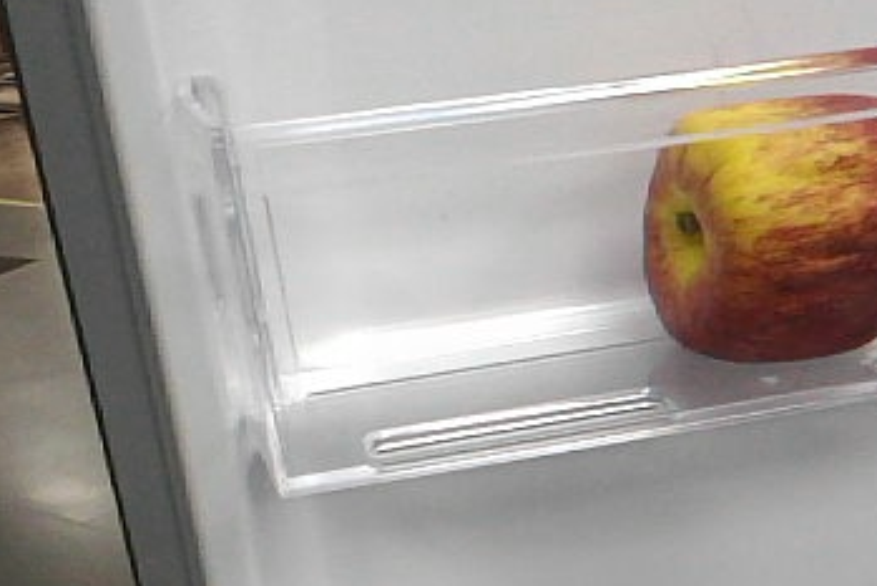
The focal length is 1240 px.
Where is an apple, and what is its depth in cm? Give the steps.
Pixel: (792, 237)
Endpoints: (795, 99), (795, 358)
Span in the image = 358 - 99 = 259 px
Physical span ~ 6.8 cm
Depth = focal length * physical span / span in the image = 1240 * 6.8 / 259 = 32.6 cm
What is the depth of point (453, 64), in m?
0.34
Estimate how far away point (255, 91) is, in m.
0.32
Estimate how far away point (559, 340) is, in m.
0.38
